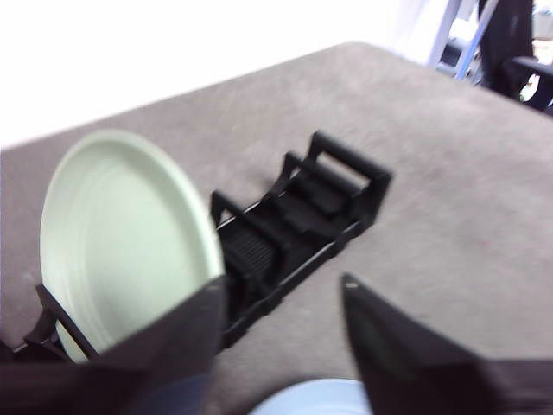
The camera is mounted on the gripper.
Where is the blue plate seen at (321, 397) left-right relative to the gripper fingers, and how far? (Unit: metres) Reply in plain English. Looks like 0.031m right.
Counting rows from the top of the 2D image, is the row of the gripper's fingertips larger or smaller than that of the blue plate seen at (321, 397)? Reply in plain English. The row number is smaller for the gripper's fingertips.
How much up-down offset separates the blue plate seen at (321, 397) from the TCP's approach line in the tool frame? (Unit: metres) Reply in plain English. Go 0.180m down.
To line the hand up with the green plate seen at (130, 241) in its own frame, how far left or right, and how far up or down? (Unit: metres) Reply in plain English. You'd move 0.117m left and 0.057m down.
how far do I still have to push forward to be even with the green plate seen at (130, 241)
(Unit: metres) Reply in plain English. About 0.158m.
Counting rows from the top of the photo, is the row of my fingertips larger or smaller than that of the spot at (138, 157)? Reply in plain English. The row number is larger for the fingertips.
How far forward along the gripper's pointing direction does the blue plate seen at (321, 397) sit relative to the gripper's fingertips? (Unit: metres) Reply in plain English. That'd be 0.127m.
